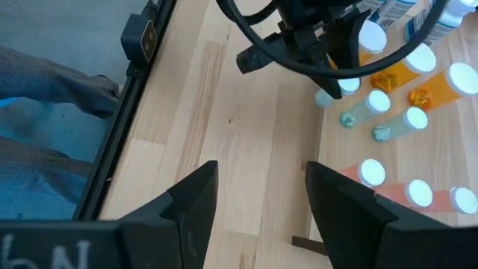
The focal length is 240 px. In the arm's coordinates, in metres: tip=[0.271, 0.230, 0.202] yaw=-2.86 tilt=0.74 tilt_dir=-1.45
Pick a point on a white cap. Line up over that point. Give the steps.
White cap: pixel (419, 193)
Where the gripper would land: (221, 210)
Gap right in the image ≈ 0.193 m
Gap up in the image ≈ 0.012 m
Image right, in the arm's axes = (cos(yaw), sin(yaw)) = (cos(-2.86), sin(-2.86)) = (-0.961, -0.278)
Image up, in the arm's axes = (-sin(yaw), cos(yaw)) = (0.278, -0.961)
Move = gap right * image right + gap up * image up = 0.193 * (-0.961, -0.278) + 0.012 * (0.278, -0.961) = (-0.182, -0.065) m
Goal = tip + move = (0.271, 0.230) + (-0.182, -0.065) = (0.089, 0.165) m
Distance to move = sqrt((-0.182)^2 + (-0.065)^2) = 0.193 m
Lined up to begin with (within 0.02 m)? 0.193 >= 0.02, so no
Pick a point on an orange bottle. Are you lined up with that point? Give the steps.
Orange bottle: pixel (417, 64)
Where the gripper would land: (221, 210)
Gap right in the image ≈ 0.227 m
Gap up in the image ≈ 0.165 m
Image right, in the arm's axes = (cos(yaw), sin(yaw)) = (cos(-2.86), sin(-2.86)) = (-0.961, -0.278)
Image up, in the arm's axes = (-sin(yaw), cos(yaw)) = (0.278, -0.961)
Move = gap right * image right + gap up * image up = 0.227 * (-0.961, -0.278) + 0.165 * (0.278, -0.961) = (-0.172, -0.222) m
Goal = tip + move = (0.271, 0.230) + (-0.172, -0.222) = (0.099, 0.008) m
Distance to move = sqrt((-0.172)^2 + (-0.222)^2) = 0.281 m
Lined up (within 0.02 m)? 0.281 >= 0.02, so no
